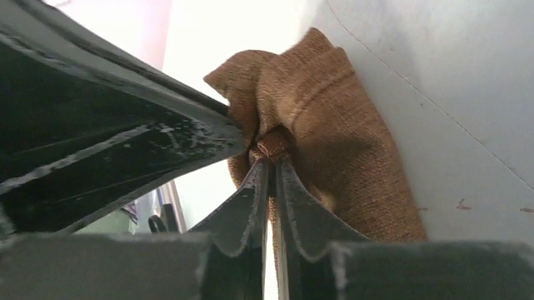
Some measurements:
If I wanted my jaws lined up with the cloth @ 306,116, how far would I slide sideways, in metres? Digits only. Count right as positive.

0.012

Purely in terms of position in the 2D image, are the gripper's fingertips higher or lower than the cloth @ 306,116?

lower

